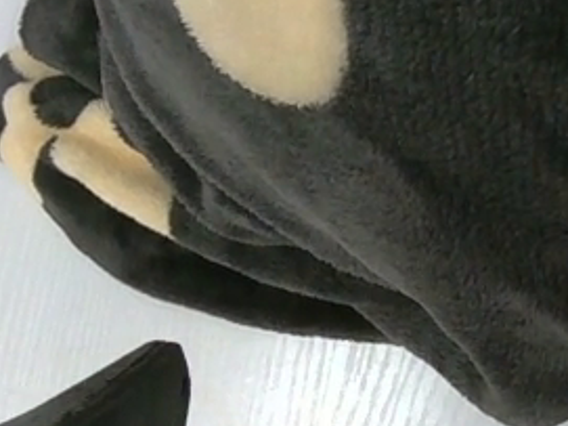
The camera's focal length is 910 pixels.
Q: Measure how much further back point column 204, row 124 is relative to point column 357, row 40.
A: Approximately 68mm.
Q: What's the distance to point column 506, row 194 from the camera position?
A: I'd estimate 132mm.
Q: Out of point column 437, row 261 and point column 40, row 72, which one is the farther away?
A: I'd go with point column 40, row 72.
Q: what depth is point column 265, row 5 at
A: Its depth is about 139mm.
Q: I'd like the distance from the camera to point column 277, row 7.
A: Around 137mm.
